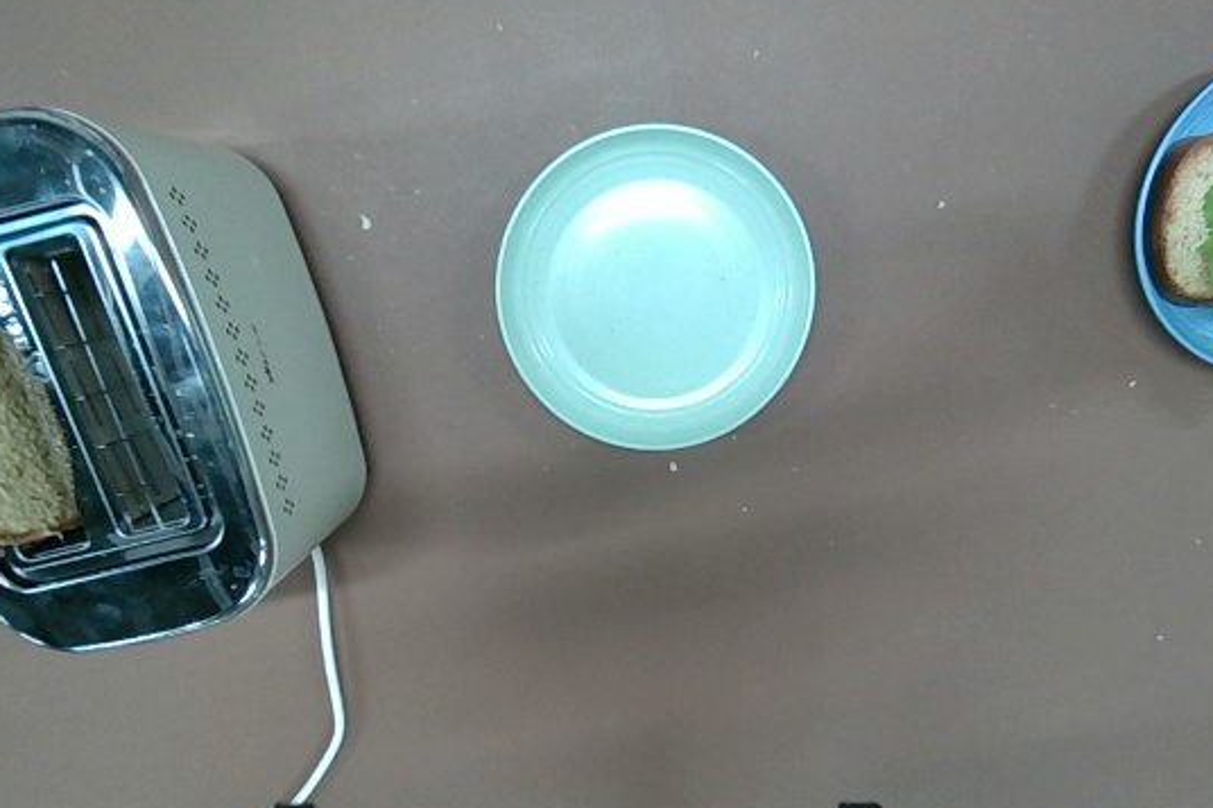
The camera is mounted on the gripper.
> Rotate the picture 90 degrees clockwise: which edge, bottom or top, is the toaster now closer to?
top
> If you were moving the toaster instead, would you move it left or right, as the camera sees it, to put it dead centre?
right
